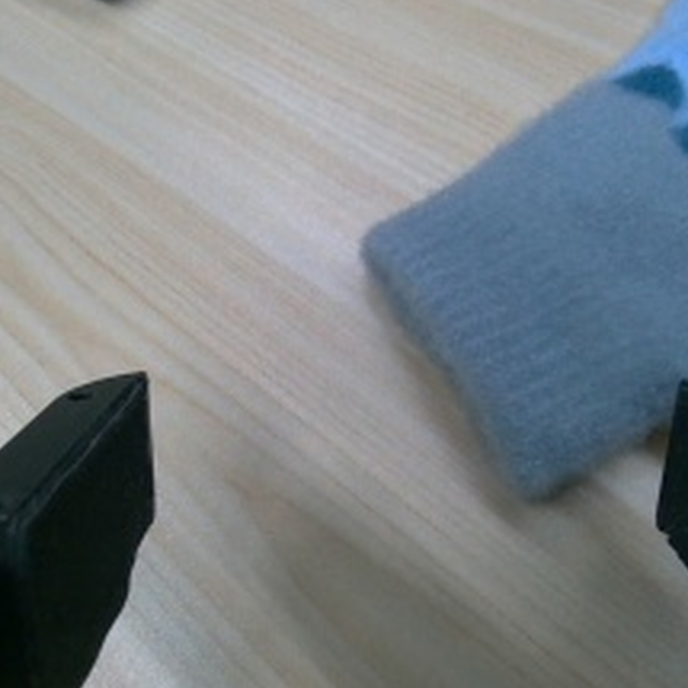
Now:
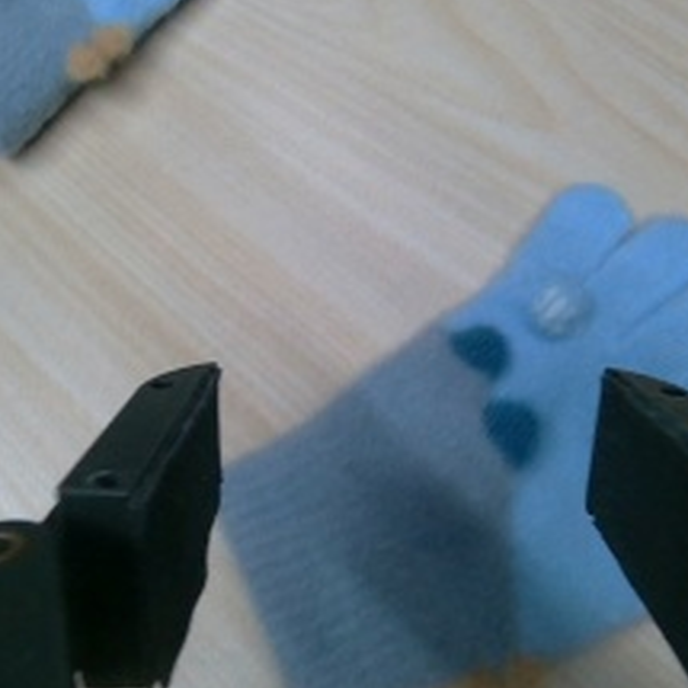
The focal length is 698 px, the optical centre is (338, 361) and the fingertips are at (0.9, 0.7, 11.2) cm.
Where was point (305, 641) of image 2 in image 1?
[511, 366]
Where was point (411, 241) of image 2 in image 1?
[547, 26]
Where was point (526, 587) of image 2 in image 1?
out of view
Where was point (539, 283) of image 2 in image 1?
out of view
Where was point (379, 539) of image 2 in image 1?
[576, 261]
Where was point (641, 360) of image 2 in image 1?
out of view
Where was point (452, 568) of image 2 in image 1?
[667, 285]
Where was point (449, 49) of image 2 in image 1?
out of view
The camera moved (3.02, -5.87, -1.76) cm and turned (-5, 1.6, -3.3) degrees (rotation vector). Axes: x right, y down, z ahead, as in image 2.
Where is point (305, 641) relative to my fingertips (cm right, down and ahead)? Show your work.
Same point in image 1: (511, 366)
Lens distortion: small
Without the rotation = (511, 366) rotated by (5, -1.6, 3.3) degrees = (492, 315)
Parallax in y = 315 − 641 = -326 px
Pixels from centre = 315 − 361 = -46 px
Depth = (focal length × move down − pixels from centre × move ahead) ÷ parallax = (698 × (-5.87) − (-46) × (-1.76)) ÷ (-326) = (-4097.26 − 80.96) ÷ (-326) = -4178.22 ÷ (-326) = 12.8 cm
Right of the camera = (x − centre x) × depth ÷ focal length = (305 − 338) × 12.8 ÷ 698 = -0.6 cm
Down from the camera = (y − centre y) × depth ÷ focal length = (641 − 361) × 12.8 ÷ 698 = 5.1 cm
From the fingertips = (right, down, depth) − fingertips = (-0.6, 5.1, 12.8) − (0.9, 0.7, 11.2) = (-1.5, 4.4, 1.6) cm
Between the fingers? no
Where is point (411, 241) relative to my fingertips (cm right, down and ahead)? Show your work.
Same point in image 1: (547, 26)
Lens distortion: small
Without the rotation = (547, 26) rotated by (5, -1.6, 3.3) degrees = (557, -36)
Parallax in y = -36 − 241 = -277 px
Pixels from centre = -36 − 361 = -397 px
Depth = (focal length × move down − pixels from centre × move ahead) ÷ parallax = (698 × (-5.87) − (-397) × (-1.76)) ÷ (-277) = (-4097.26 − 698.72) ÷ (-277) = -4795.98 ÷ (-277) = 17.3 cm
Right of the camera = (x − centre x) × depth ÷ focal length = (411 − 338) × 17.3 ÷ 698 = 1.8 cm
Down from the camera = (y − centre y) × depth ÷ focal length = (241 − 361) × 17.3 ÷ 698 = -3.0 cm
From the fingertips = (right, down, depth) − fingertips = (1.8, -3.0, 17.3) − (0.9, 0.7, 11.2) = (0.9, -3.7, 6.1) cm
Between the fingers? no
